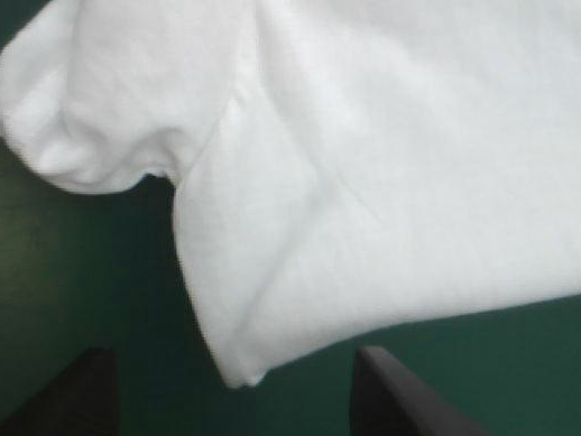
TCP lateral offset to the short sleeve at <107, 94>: left: 3.1 centimeters
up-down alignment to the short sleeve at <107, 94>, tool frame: up: 5.8 centimeters
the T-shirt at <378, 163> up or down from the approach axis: up
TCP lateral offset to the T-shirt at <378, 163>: right: 4.0 centimeters
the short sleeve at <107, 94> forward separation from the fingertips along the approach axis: 3.4 centimeters
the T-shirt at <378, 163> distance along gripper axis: 5.3 centimeters
